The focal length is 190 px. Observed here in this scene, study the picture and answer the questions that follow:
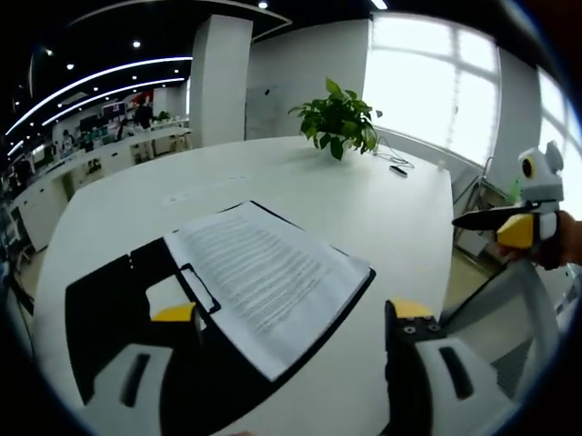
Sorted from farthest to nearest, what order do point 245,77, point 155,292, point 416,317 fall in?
point 245,77, point 155,292, point 416,317

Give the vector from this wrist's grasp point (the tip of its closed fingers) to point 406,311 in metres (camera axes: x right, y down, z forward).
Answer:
(0.058, -0.008, -0.035)

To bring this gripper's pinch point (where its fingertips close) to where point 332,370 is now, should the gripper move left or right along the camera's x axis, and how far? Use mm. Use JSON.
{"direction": "right", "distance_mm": 39}

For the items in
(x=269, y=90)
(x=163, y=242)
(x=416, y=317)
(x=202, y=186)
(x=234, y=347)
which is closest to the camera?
(x=416, y=317)

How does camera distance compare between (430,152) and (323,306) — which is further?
(430,152)

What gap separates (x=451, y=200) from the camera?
63.8cm

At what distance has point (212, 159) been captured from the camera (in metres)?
0.742

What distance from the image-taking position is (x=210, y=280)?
235 millimetres

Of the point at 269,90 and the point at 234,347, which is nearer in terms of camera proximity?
the point at 234,347

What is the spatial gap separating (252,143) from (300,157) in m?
0.397

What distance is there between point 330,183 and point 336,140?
0.251 metres

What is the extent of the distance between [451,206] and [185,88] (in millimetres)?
7533

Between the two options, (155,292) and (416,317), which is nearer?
(416,317)

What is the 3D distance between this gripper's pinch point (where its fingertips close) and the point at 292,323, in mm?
101

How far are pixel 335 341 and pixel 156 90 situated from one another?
744.1 centimetres

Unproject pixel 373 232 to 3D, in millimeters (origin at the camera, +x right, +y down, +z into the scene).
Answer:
(169, 32, 380)

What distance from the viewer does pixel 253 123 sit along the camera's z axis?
3.358m

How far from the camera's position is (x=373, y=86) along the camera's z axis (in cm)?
185.2

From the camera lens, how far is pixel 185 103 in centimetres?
506.3

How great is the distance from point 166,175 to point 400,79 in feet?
8.277

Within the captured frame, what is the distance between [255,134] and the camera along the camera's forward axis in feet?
11.468

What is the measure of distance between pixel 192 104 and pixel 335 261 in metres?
3.151

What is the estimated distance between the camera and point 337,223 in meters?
0.397

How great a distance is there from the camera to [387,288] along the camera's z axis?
0.256 m

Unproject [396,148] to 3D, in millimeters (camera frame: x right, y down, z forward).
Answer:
(1216, -822, 1925)

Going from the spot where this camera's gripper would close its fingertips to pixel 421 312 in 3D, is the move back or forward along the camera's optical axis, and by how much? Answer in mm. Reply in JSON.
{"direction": "back", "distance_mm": 40}

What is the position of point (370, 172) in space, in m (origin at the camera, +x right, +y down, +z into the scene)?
(0.331, -0.196, 0.757)
